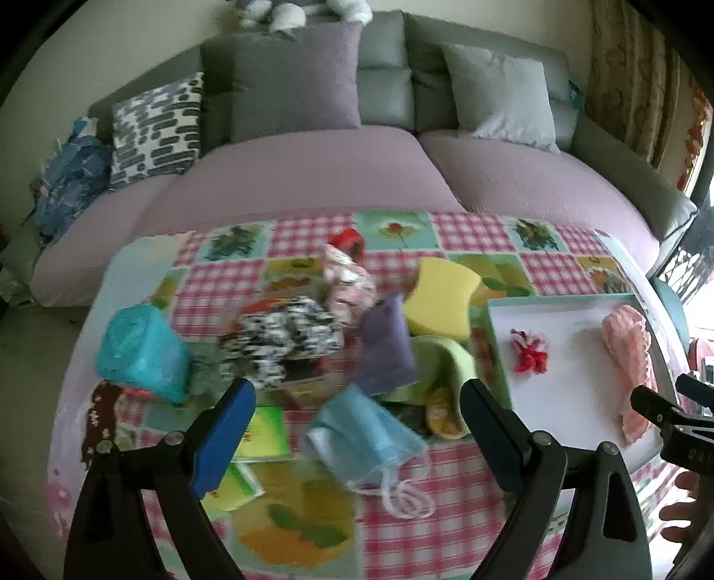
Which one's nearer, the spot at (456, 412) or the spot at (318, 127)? Looks like the spot at (456, 412).
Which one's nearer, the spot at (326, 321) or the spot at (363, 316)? Looks like the spot at (326, 321).
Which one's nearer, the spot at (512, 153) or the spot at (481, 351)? Looks like the spot at (481, 351).
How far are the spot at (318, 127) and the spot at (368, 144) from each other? Looks like 0.197 metres.
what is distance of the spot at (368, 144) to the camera Roughly 0.615 metres.
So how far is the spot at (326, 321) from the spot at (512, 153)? They're about 0.766 metres apart.
